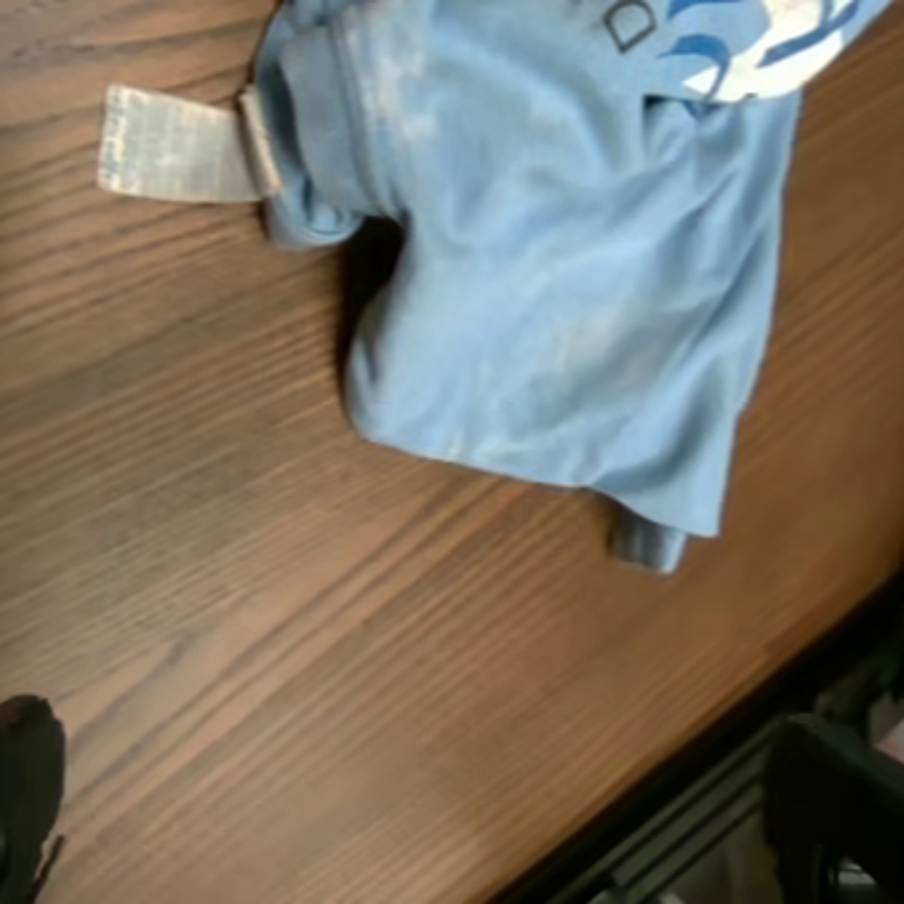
Measured along the approach axis, the fingertips are short of the blue cloth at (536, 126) by 16 centimetres.
The blue cloth lies to the gripper's right.
To face the blue cloth head-on, the arm should shift in its camera frame up.
